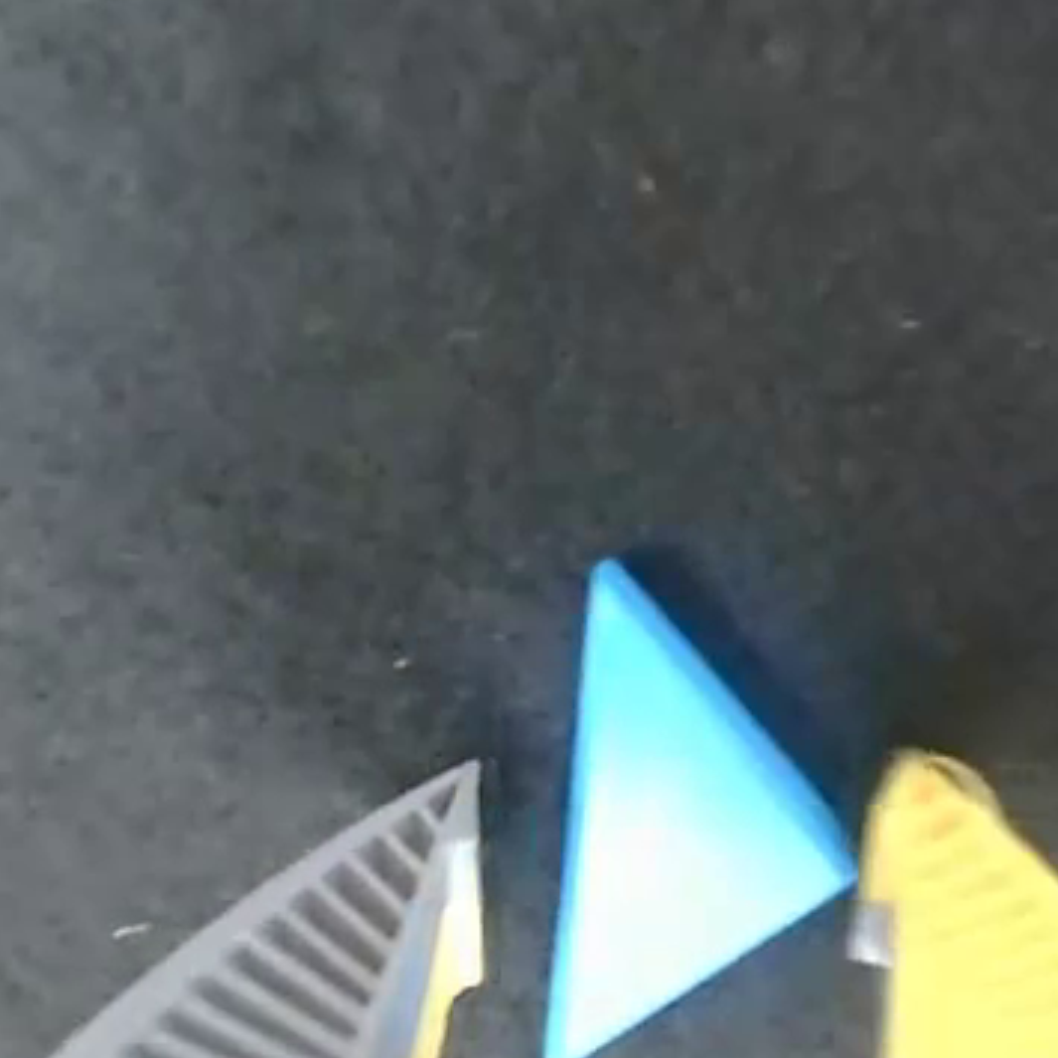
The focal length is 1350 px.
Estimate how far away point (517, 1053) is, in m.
0.13
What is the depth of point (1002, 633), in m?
0.11
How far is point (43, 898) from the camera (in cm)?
12.4
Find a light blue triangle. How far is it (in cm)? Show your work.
Location: (657, 821)
Opposite edges: (567, 816), (843, 842)
Span in the image = sqrt((843 - 567)^2 + (842 - 816)^2) = 277 px
Real span ≈ 2.4 cm
Distance = focal length * real span / span in the image = 1350 * 2.4 / 277 = 11.7 cm
